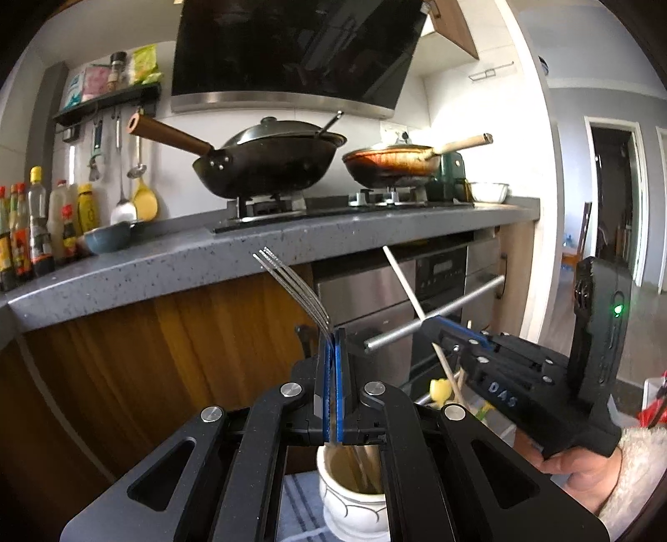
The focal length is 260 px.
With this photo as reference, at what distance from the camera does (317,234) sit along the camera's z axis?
0.316 meters

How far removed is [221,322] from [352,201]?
37.5 centimetres

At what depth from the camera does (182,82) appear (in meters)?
0.513

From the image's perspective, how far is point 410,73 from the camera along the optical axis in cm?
104.4

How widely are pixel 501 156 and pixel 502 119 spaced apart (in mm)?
184

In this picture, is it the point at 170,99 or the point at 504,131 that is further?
the point at 504,131

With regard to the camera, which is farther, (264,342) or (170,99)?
(170,99)

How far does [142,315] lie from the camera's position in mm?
245

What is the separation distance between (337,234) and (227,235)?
0.142 meters

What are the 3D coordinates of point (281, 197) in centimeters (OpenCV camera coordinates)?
(-12.7, -18.7, 59.1)

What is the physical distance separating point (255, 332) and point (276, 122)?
42.7 cm

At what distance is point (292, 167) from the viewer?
1.604 ft

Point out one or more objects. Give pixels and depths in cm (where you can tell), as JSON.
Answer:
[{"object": "red-brown pan", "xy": [392, 160], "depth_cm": 63.9}, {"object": "metal fork", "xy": [298, 287]}, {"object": "chopstick", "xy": [403, 283]}, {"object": "white ceramic holder", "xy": [354, 504]}]

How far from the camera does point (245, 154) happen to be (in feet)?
1.399

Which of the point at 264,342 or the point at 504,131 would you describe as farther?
the point at 504,131

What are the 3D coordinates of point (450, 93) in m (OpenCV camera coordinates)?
(0.607, -0.952, 0.989)

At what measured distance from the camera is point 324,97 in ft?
2.617

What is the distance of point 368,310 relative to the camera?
1.398 ft
